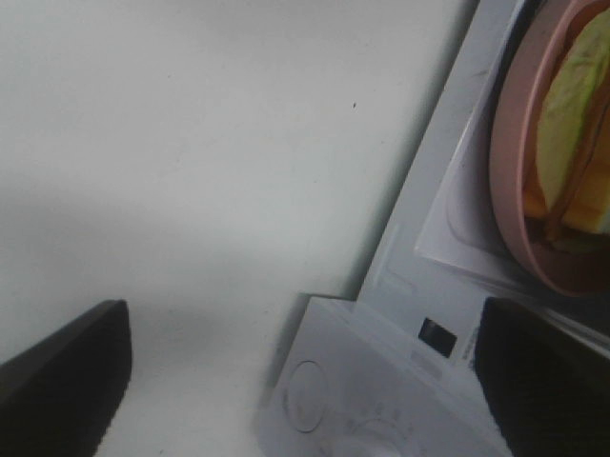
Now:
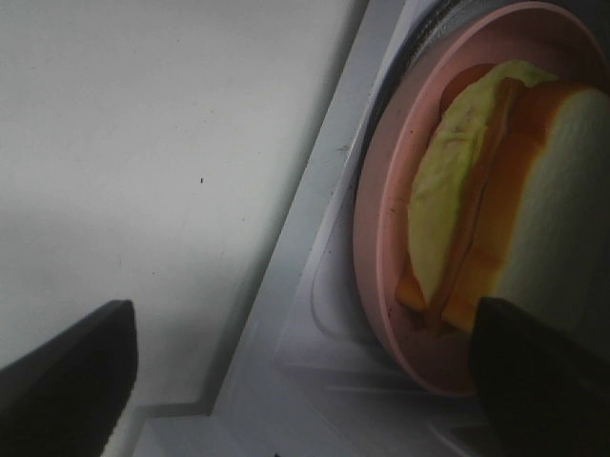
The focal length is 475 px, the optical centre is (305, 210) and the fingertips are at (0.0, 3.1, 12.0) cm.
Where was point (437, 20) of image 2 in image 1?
out of view
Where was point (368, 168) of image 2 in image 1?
[509, 84]
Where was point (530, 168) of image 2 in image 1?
out of view
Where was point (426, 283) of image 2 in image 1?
[549, 192]
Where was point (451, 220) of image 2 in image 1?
[575, 135]
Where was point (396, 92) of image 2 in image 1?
[537, 18]
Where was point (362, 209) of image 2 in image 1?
[503, 120]
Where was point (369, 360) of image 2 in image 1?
[492, 268]
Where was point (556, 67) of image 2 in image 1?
out of view
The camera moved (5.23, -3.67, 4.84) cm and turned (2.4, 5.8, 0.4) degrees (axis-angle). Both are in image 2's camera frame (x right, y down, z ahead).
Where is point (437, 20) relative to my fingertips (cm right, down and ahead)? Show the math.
In image 1: out of view, so can't triangulate
Estimated depth ≈ 24.0 cm
Right of the camera = (x - centre x) × depth / focal length = (437 - 305) × 24.0 / 475 = 6.7 cm
Down from the camera = (y - centre y) × depth / focal length = (20 - 210) × 24.0 / 475 = -9.6 cm
From the fingertips = (right, down, depth) - fingertips = (6.7, -9.6, 24.0) - (0.0, 3.1, 12.0) = (6.7, -12.7, 12.0) cm
Between the fingers? no
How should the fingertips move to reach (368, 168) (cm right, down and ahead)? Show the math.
In image 1: (509, 84)
Lens distortion: small
With the camera's turn undone = (509, 84) rotated by (-2.4, -5.8, -0.4) degrees = (452, 108)
Disparity in x = 452 - 368 = 84 px
Pixels from centre = 452 - 305 = 147 px
Depth = (focal length × move right - pixels from centre × move ahead) / disparity = (475 × 5.23 - 147 × 4.84) / 84 = (2484.25 - 711.48) / 84 = 1772.77 / 84 = 21.1 cm
Right of the camera = (x - centre x) × depth / focal length = (368 - 305) × 21.1 / 475 = 2.8 cm
Down from the camera = (y - centre y) × depth / focal length = (168 - 210) × 21.1 / 475 = -1.9 cm
From the fingertips = (right, down, depth) - fingertips = (2.8, -1.9, 21.1) - (0.0, 3.1, 12.0) = (2.8, -5.0, 9.1) cm
Between the fingers? no
